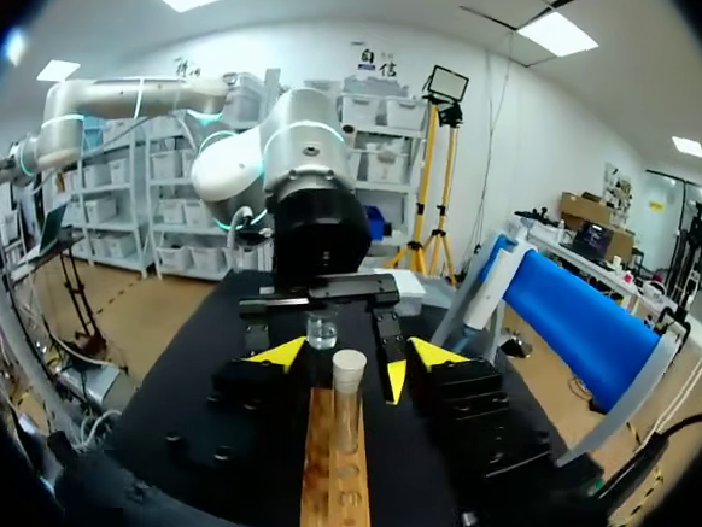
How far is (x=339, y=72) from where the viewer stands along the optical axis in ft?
6.041

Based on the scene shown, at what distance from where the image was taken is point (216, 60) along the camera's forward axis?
1.689 m

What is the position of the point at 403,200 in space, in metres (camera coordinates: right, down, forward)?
(0.488, -0.583, 2.289)

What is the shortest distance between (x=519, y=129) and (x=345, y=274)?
116.41 inches

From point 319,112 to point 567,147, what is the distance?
137.62 inches

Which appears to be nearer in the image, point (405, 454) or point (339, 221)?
point (339, 221)

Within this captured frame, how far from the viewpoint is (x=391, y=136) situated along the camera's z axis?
1.879m

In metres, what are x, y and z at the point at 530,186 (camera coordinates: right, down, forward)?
(2.029, -0.849, 2.266)

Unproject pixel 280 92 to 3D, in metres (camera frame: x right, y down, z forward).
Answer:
(-0.603, -1.409, 1.709)

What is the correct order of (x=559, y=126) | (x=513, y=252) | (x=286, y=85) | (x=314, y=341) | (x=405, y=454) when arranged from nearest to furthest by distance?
(x=513, y=252) < (x=405, y=454) < (x=314, y=341) < (x=286, y=85) < (x=559, y=126)

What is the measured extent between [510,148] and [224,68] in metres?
3.095

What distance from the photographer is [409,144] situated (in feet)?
6.672

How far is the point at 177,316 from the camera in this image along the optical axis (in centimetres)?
157.1

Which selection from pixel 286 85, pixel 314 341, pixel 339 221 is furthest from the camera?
pixel 286 85

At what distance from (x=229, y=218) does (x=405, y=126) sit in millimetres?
1687

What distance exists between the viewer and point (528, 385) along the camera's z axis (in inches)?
46.57

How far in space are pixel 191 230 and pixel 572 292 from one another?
2295 millimetres

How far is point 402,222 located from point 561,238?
1487 mm

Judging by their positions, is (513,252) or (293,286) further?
(513,252)

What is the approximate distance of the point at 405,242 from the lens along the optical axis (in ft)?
6.474

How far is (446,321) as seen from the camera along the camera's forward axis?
367mm

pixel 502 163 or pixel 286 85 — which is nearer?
pixel 286 85

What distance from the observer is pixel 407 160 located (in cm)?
210.8
